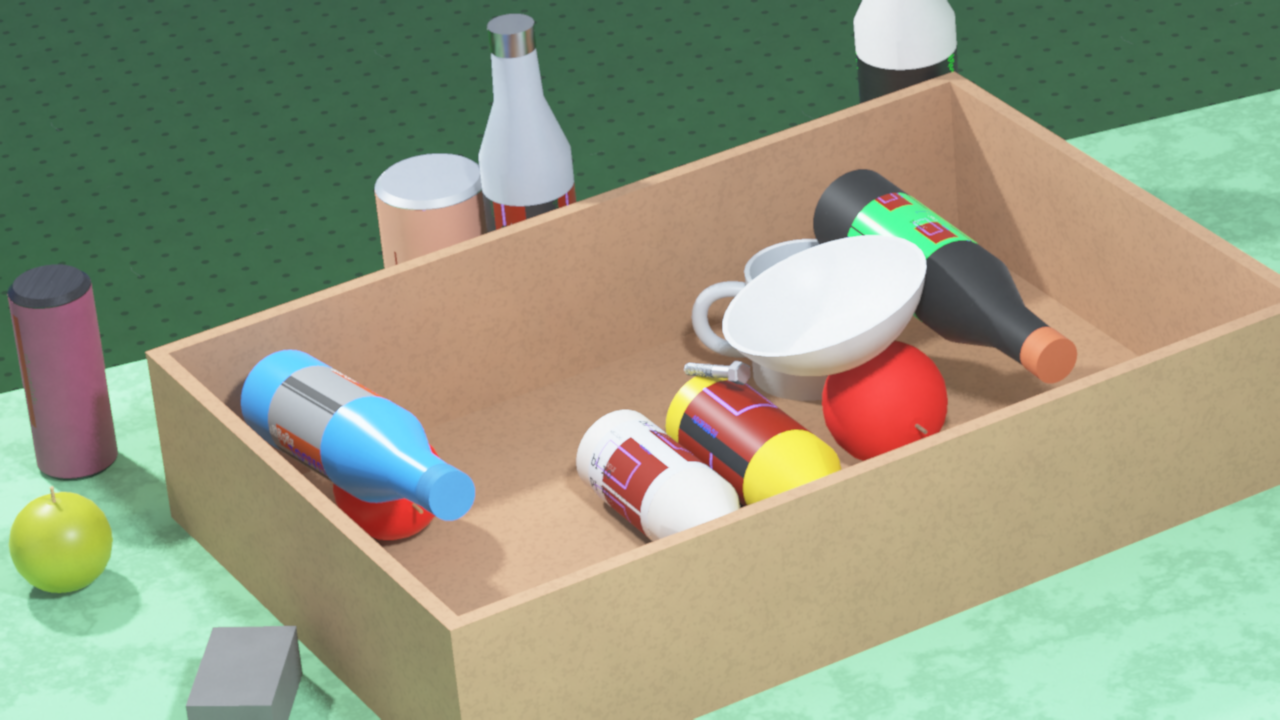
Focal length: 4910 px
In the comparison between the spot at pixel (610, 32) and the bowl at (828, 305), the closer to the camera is the bowl at (828, 305).
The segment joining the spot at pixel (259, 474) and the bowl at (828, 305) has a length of 0.39 m.
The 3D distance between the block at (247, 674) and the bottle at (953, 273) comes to 0.51 m.
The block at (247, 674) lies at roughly 2.87 m from the camera.
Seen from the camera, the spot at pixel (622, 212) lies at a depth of 3.17 m.
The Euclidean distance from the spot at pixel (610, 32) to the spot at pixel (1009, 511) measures 2.84 m.
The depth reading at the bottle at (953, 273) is 3.02 m.
